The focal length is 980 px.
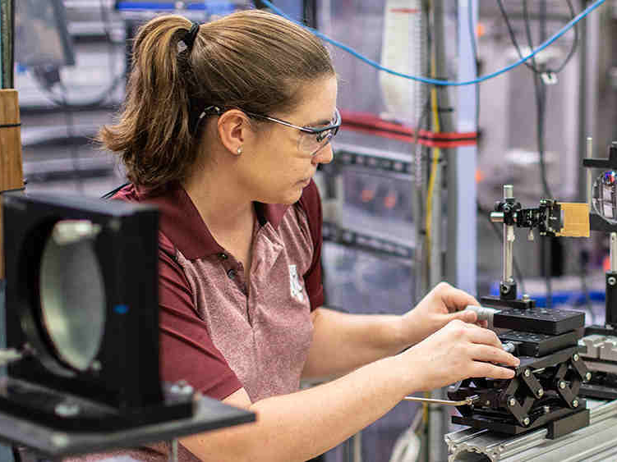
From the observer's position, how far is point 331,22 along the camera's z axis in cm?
339

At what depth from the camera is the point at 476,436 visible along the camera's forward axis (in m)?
1.50

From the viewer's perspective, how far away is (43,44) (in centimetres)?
315

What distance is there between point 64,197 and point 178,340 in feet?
1.52

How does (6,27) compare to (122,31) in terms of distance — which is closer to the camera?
(6,27)

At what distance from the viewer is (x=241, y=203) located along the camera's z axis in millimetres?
1706

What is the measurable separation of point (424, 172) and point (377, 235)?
1.82 feet

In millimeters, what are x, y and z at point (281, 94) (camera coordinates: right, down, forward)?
(-44, -220, 1574)

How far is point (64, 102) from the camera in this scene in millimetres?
3706

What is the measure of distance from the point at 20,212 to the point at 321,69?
2.29 ft

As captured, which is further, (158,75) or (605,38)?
(605,38)

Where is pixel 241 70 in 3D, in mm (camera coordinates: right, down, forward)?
(-107, -257, 1559)

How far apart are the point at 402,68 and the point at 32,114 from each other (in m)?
2.35

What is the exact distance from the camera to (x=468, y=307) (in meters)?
1.70

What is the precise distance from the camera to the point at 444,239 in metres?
2.45

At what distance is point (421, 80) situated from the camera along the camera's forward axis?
2.20 meters

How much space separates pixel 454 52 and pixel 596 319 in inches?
34.3

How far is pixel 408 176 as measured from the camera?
8.94 feet

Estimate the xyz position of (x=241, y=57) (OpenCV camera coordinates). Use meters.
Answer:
(-0.11, -0.28, 1.56)

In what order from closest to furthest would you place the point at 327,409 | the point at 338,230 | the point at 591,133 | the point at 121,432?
the point at 121,432
the point at 327,409
the point at 338,230
the point at 591,133

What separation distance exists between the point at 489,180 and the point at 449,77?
213 cm

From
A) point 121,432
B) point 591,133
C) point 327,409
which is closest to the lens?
point 121,432
